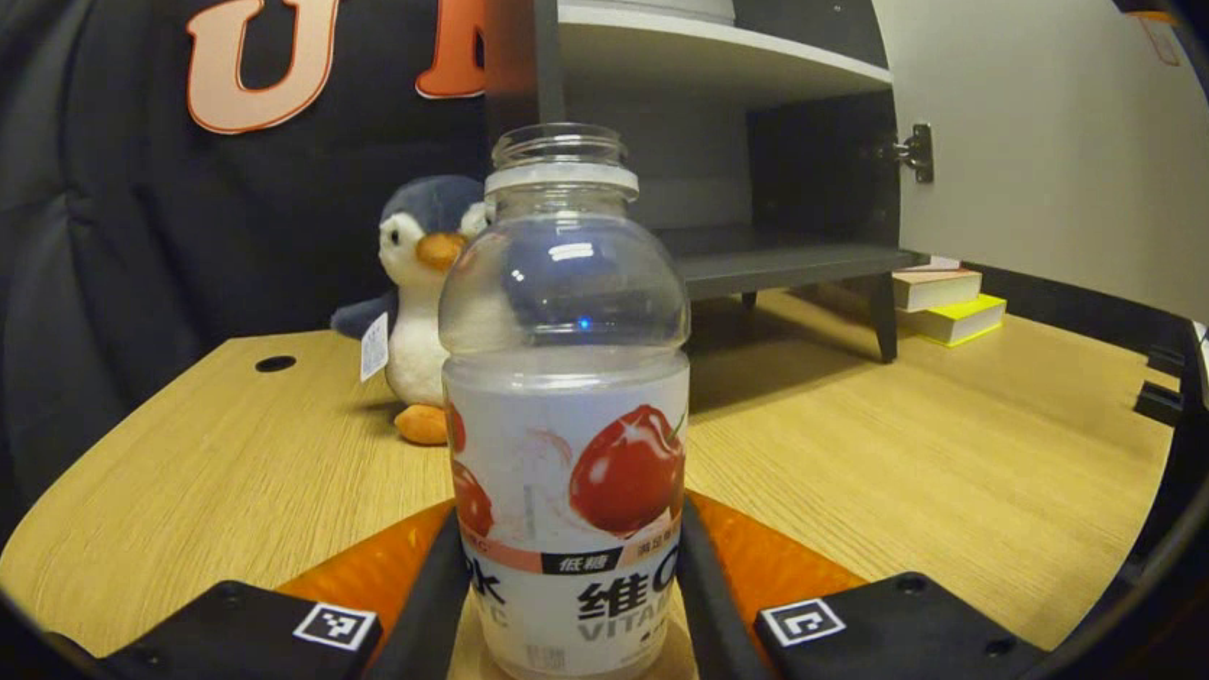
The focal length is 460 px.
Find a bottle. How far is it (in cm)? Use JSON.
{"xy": [567, 417], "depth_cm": 8.6}
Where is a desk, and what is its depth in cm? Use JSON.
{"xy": [252, 475], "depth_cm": 27.5}
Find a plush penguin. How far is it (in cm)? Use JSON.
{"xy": [423, 294], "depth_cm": 34.7}
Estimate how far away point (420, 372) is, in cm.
35.6
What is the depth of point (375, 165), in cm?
63.4
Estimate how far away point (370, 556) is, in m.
0.09
